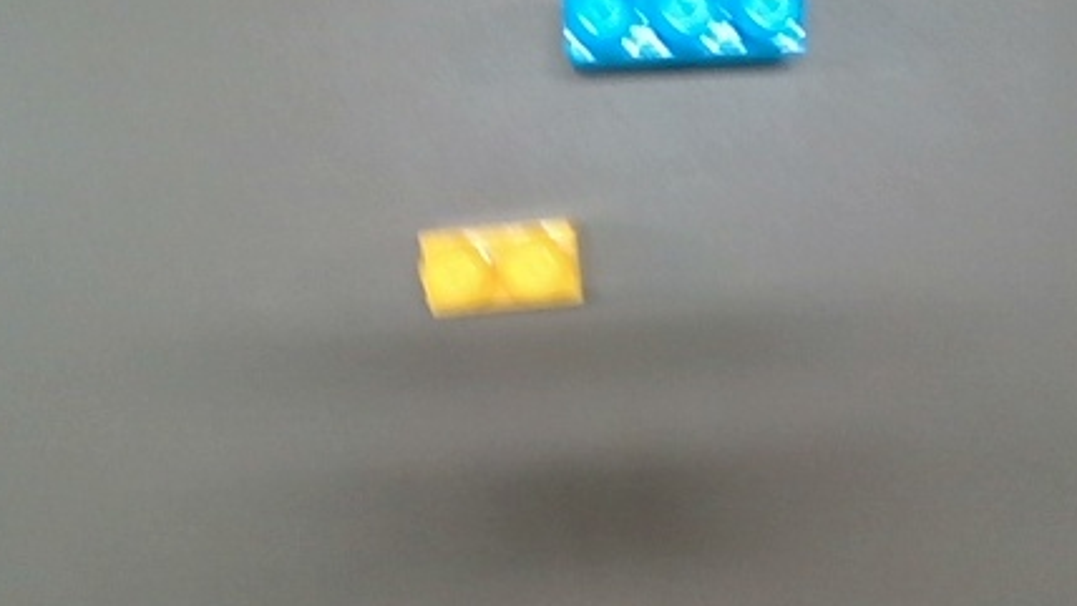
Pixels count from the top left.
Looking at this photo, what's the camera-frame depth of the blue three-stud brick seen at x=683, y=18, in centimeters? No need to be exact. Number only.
38

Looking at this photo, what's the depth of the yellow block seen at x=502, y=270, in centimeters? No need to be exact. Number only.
40

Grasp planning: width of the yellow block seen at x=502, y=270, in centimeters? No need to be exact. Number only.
4

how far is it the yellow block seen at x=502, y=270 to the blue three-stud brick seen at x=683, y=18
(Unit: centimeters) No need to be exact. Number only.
12

